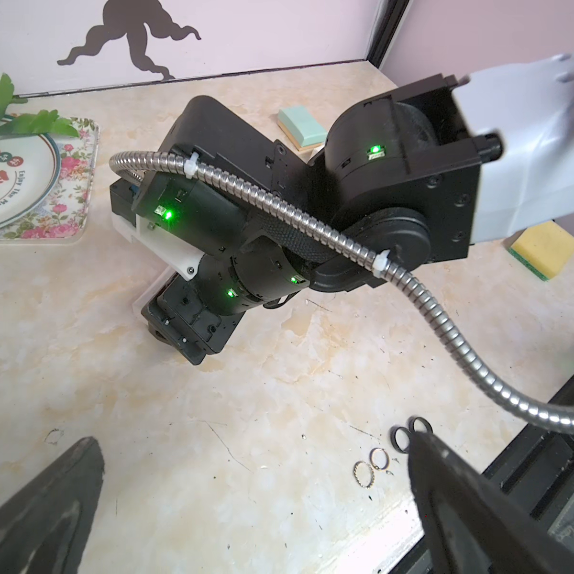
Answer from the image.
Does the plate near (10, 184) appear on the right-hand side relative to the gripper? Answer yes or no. no
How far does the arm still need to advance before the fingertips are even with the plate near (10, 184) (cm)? 33.6 centimeters
